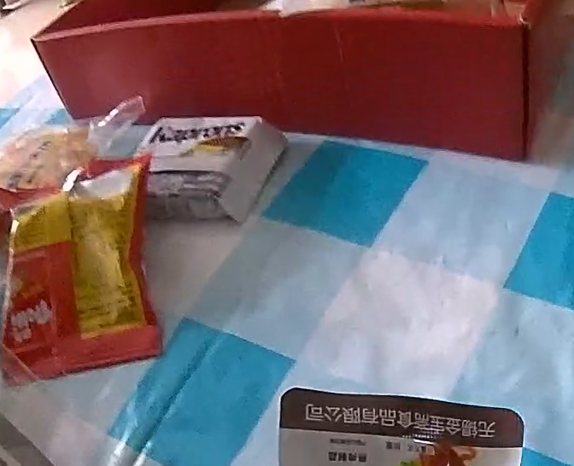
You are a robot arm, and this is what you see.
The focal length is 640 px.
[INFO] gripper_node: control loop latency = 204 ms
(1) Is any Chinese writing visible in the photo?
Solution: Yes, Chinese writing is visible in the photo.
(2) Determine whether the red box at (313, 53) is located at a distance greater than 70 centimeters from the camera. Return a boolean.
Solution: False
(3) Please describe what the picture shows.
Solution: The picture shows a red box, a small white printed box and several printed packets on a blue and white checked surface.
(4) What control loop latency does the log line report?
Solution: 204 ms
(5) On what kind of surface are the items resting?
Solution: The items are resting on a surface with a blue and white checked covering.
